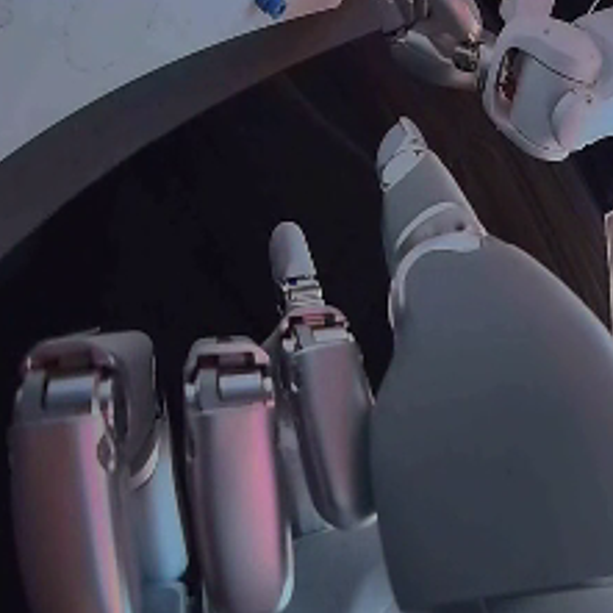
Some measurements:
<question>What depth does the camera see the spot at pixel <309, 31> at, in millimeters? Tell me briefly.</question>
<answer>The spot at pixel <309, 31> lies at roughly 422 mm from the camera.</answer>
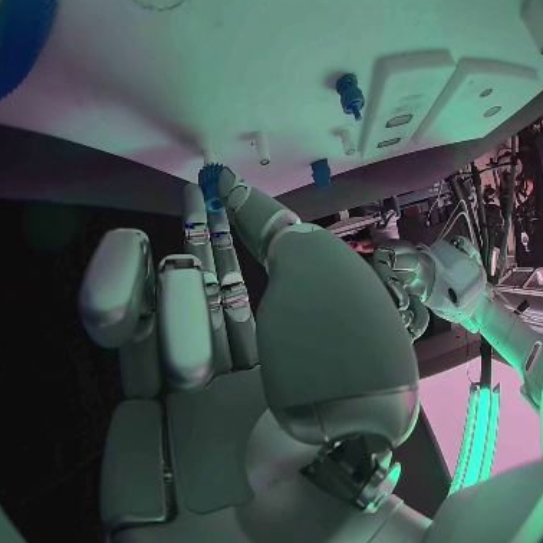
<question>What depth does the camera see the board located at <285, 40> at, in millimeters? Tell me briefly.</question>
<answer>The board located at <285, 40> lies at roughly 61 mm from the camera.</answer>
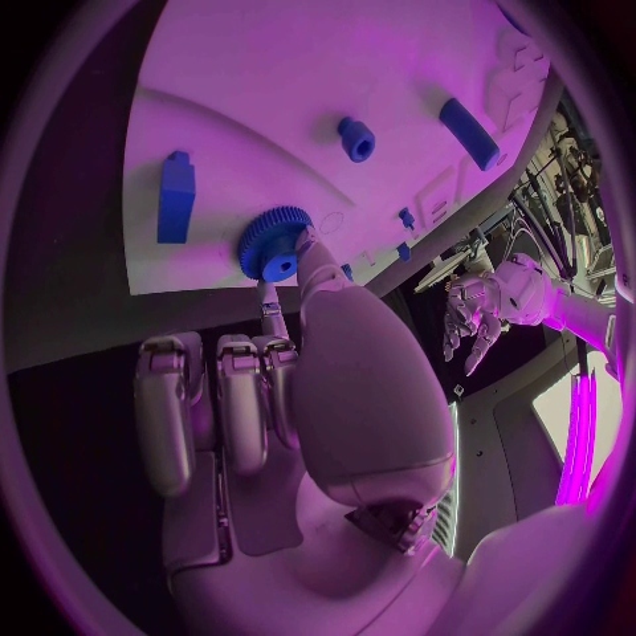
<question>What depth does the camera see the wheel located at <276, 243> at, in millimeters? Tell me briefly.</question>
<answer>The wheel located at <276, 243> lies at roughly 116 mm from the camera.</answer>
